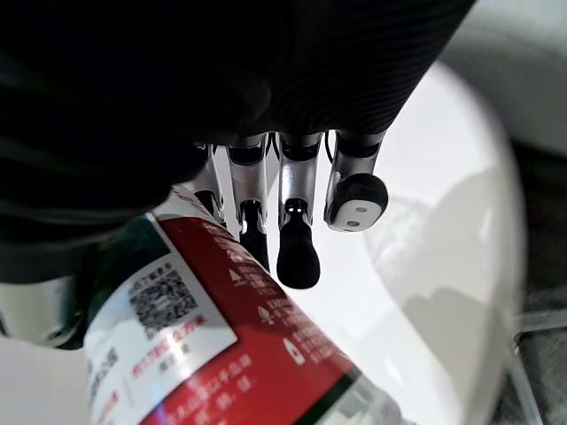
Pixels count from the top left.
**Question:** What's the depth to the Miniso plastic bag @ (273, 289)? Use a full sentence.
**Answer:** I can't spot any Miniso plastic bag.

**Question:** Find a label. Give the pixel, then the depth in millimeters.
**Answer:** (238, 319), 70 mm

